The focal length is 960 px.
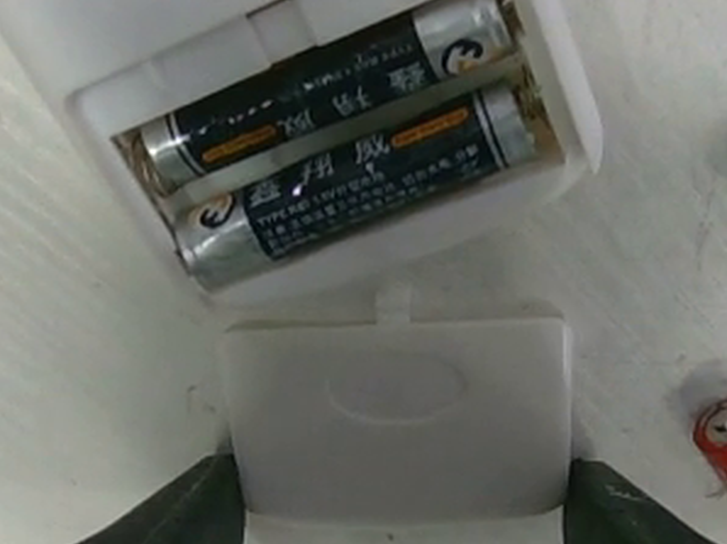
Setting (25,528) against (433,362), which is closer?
(433,362)

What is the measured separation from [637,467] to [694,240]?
0.04 meters

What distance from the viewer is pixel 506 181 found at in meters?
0.11

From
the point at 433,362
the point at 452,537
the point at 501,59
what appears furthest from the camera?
the point at 452,537

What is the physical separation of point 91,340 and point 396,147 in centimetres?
5.8

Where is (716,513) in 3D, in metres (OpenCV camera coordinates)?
(0.056, 0.038, 0.147)

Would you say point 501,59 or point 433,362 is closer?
point 501,59

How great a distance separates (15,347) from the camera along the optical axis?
0.14 metres

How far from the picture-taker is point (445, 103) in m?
0.11

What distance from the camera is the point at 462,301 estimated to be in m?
0.13

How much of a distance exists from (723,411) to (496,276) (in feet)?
0.13

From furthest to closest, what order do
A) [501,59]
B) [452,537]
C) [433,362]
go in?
[452,537] → [433,362] → [501,59]

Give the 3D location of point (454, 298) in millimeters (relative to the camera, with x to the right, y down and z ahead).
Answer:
(13, 4, 132)

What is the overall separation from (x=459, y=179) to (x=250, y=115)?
0.02 metres

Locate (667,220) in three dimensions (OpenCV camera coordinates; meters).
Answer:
(0.040, -0.007, 0.124)

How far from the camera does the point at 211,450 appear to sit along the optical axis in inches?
5.81

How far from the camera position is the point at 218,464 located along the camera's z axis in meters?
0.14

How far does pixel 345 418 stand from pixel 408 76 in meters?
0.05

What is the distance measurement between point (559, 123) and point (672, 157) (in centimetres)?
2.3

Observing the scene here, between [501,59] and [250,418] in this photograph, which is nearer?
[501,59]

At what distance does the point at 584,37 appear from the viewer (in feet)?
0.37

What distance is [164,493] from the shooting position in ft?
0.40

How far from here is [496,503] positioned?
0.14 metres
